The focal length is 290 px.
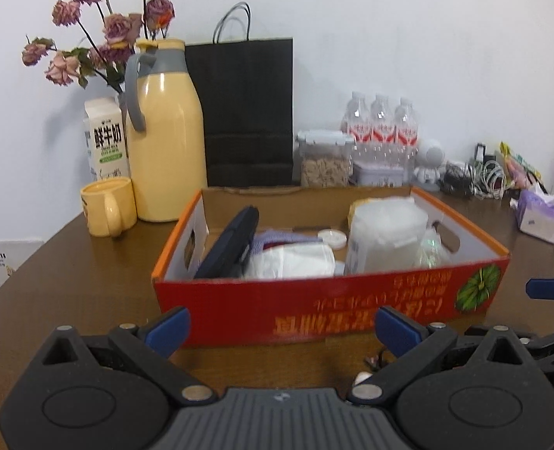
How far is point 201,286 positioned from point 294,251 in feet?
0.308

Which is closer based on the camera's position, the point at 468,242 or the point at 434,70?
the point at 468,242

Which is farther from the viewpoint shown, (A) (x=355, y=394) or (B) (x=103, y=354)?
(B) (x=103, y=354)

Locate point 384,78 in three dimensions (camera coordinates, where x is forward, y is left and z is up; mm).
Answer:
(619, -263, 366)

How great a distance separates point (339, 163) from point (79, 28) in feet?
2.565

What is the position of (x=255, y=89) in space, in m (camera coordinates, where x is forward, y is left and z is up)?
(0.527, 0.043, 0.266)

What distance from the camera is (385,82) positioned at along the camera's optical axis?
624mm

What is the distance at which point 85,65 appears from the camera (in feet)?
1.415

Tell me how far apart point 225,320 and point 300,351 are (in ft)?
0.220

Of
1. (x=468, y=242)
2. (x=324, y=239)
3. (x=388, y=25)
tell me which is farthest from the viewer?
(x=388, y=25)

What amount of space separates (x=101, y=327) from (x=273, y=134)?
18.11 inches

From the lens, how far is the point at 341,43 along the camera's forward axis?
584mm

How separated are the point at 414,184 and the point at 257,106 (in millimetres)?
436

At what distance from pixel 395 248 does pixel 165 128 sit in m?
0.375

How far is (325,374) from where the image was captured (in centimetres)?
19.8

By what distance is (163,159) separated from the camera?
16.97 inches

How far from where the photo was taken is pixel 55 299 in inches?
10.49

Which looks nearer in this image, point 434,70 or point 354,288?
point 354,288

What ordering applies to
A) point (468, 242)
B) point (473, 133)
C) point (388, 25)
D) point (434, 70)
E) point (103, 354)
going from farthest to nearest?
point (473, 133)
point (434, 70)
point (388, 25)
point (468, 242)
point (103, 354)

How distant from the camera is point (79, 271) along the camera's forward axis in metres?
0.325

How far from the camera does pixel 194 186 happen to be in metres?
0.478

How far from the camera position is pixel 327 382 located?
19.1 cm

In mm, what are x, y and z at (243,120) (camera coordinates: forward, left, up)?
(552, 68, 210)
